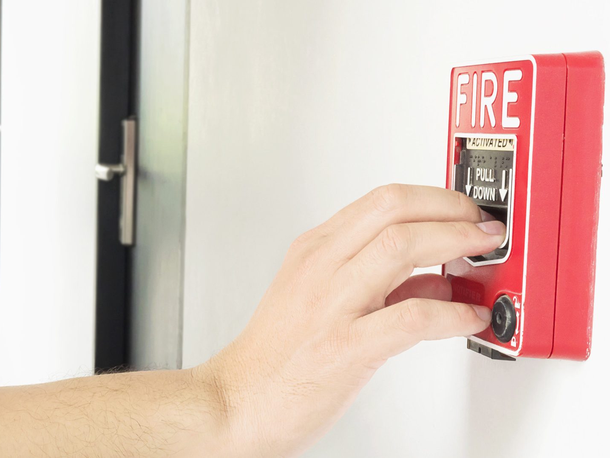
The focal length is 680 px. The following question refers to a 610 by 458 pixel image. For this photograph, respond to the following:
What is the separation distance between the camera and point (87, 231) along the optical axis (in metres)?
2.21

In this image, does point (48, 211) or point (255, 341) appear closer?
point (255, 341)

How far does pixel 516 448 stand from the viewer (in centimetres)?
53

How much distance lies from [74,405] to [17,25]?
3022 mm

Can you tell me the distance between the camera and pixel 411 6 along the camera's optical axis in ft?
2.22

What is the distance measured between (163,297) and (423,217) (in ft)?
4.43

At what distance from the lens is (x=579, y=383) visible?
47cm

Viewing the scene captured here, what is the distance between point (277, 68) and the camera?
1012 mm

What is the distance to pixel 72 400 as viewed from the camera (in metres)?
0.67

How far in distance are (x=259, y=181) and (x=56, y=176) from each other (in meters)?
1.61

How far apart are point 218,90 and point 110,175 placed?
0.93 metres

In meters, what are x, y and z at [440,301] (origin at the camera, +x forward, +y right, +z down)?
(0.47, 0.09, 0.05)

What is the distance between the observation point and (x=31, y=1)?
2.85 m

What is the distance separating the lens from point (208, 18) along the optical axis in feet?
4.31

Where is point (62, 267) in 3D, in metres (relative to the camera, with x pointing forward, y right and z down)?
(2.35, -0.85, 0.14)

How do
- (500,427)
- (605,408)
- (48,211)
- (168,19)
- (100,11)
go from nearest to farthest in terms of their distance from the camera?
1. (605,408)
2. (500,427)
3. (168,19)
4. (100,11)
5. (48,211)

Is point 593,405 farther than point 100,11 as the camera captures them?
No

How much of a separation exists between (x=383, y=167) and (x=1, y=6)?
3.82 metres

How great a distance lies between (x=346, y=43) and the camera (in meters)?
0.82

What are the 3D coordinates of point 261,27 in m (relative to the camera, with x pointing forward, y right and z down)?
(1.07, -0.07, -0.32)

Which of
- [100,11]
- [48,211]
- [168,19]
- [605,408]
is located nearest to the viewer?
[605,408]

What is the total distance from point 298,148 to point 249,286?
0.27 metres

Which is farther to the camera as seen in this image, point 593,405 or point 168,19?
point 168,19
